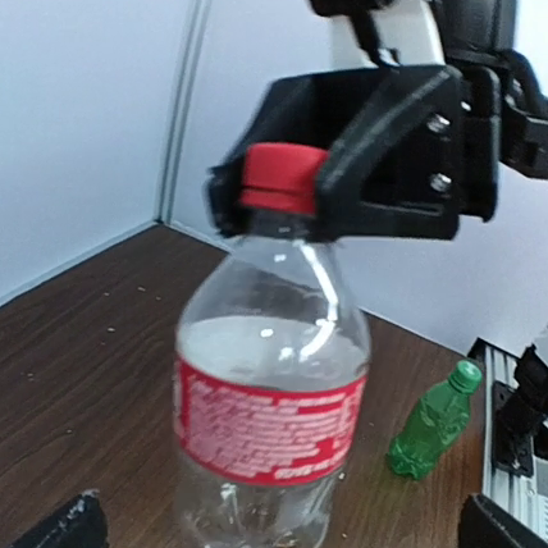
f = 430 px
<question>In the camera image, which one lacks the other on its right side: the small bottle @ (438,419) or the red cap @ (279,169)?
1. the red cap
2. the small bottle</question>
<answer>2.</answer>
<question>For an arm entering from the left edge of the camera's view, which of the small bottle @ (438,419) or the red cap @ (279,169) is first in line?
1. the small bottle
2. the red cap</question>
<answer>2.</answer>
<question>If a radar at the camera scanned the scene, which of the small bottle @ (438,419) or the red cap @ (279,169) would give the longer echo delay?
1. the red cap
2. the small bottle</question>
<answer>2.</answer>
